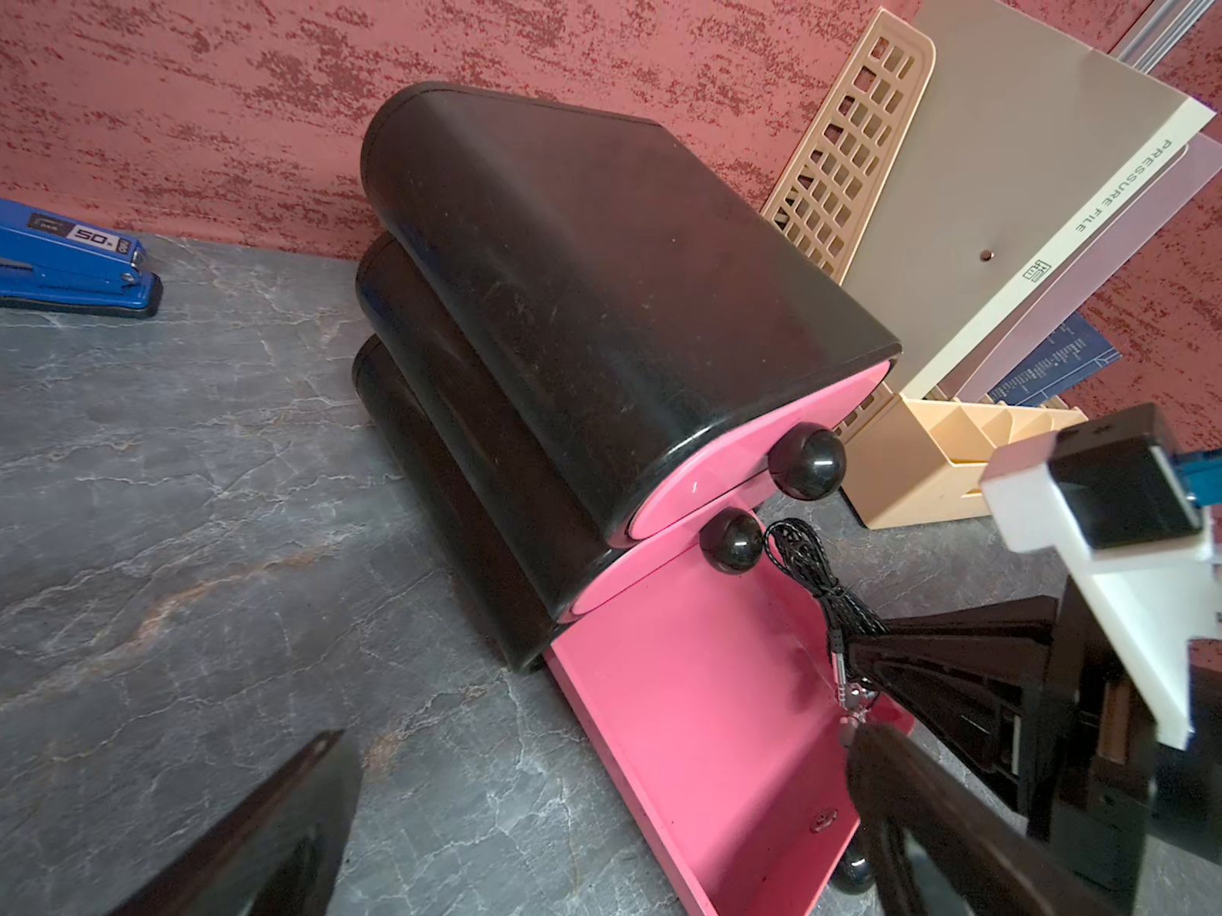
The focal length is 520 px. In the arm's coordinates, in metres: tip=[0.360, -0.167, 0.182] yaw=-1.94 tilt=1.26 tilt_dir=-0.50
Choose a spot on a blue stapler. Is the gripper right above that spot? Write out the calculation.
Blue stapler: pixel (28, 245)
Spot straight below the gripper: (448, 882)
Error right in the image: about -0.276 m
Error up in the image: about 0.239 m
Image right, in the arm's axes = (cos(yaw), sin(yaw)) = (cos(-1.94), sin(-1.94)) = (-0.361, -0.933)
Image up, in the arm's axes = (-sin(yaw), cos(yaw)) = (0.933, -0.361)
Move = error right * image right + error up * image up = -0.276 * (-0.361, -0.933) + 0.239 * (0.933, -0.361) = (0.323, 0.171) m
Target = tip + move = (0.360, -0.167) + (0.323, 0.171) = (0.683, 0.004) m
Distance to move = sqrt(0.323^2 + 0.171^2) = 0.365 m
Lined up (within 0.02 m)? 0.365 >= 0.02, so no
